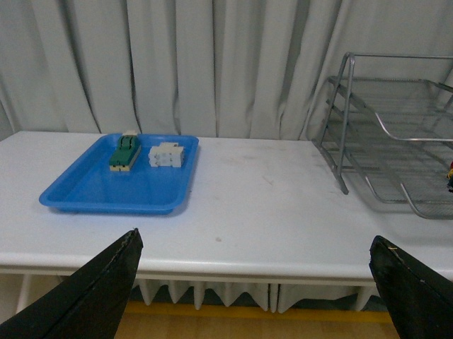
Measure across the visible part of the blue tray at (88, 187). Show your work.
Actual span ≈ 26.3 cm
Edge pixels: (64, 172), (190, 175)
Span in the image = sqrt((190 - 64)^2 + (175 - 172)^2) = 126 px
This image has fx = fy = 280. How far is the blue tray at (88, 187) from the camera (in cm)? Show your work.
Distance = focal length * actual span / span in the image = 280 * 26.3 / 126 = 58.4 cm
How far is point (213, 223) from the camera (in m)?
0.507
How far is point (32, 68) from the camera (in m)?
0.729
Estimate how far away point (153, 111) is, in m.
0.784
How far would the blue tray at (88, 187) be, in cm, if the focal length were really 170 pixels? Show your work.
Distance = focal length * actual span / span in the image = 170 * 26.3 / 126 = 35.5 cm
